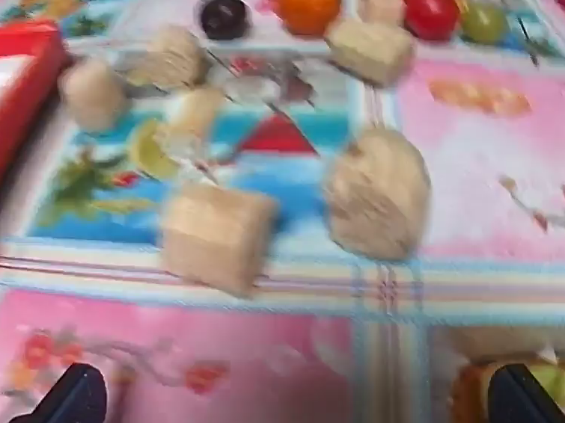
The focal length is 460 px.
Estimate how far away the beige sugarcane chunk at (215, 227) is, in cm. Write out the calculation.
Physical span ≈ 2.9 cm
Edge pixels: (201, 282), (226, 188)
Apparent span = √((226 − 201)² + (282 − 188)²) = 97 px
Depth = focal length × physical span ÷ apparent span = 460 × 2.9 ÷ 97 = 13.8 cm
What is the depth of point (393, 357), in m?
0.128
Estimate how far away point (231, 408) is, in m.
0.119
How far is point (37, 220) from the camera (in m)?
0.156
